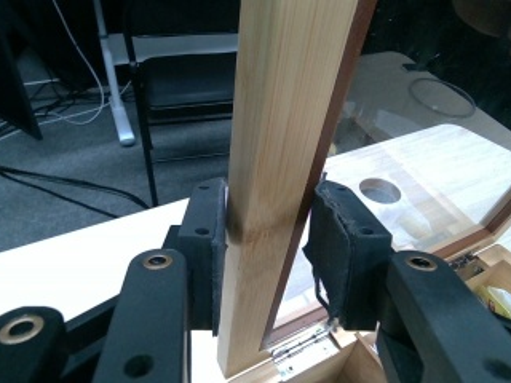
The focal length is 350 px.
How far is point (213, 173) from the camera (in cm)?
149.4
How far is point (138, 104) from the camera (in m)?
1.094
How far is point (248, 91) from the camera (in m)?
0.079
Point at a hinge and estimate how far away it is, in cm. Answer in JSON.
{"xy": [307, 350], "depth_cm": 19.5}
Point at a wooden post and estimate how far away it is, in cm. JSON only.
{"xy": [301, 42], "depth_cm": 6.9}
